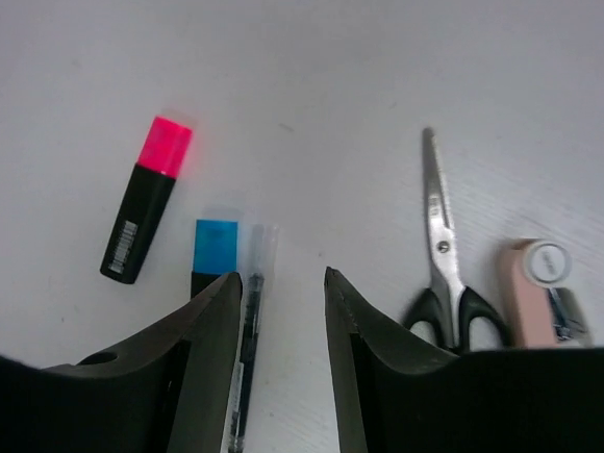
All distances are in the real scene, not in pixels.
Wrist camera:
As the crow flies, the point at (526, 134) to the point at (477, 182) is 40 mm.
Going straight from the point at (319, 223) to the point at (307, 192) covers 20 mm.
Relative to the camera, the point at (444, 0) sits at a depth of 250 mm.
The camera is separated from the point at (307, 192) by 253 mm.
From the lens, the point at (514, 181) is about 242 mm away.
